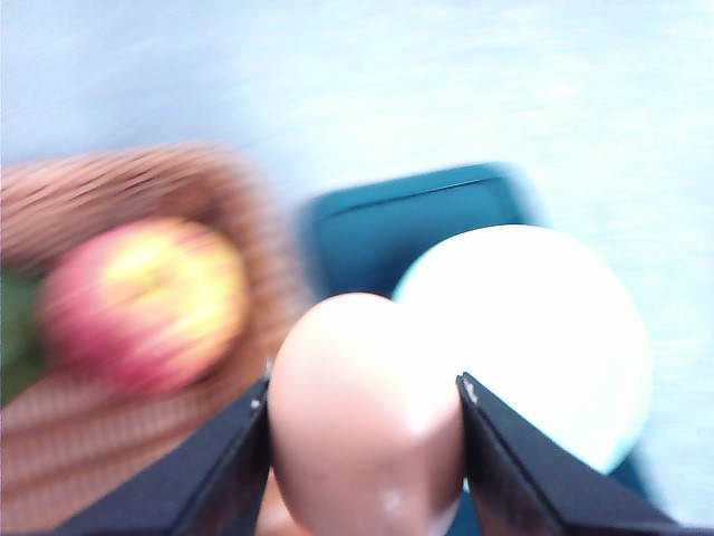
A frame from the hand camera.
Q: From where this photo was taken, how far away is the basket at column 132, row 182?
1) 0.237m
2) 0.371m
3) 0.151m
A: 1
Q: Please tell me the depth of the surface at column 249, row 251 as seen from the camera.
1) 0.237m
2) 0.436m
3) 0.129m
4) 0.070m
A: 1
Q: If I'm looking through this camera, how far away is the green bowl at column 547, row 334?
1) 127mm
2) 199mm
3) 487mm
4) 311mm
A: 4
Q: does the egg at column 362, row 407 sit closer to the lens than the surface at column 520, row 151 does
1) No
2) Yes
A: 2
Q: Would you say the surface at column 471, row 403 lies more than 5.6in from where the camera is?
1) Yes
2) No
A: 2
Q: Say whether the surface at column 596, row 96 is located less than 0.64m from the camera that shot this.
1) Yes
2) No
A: 1
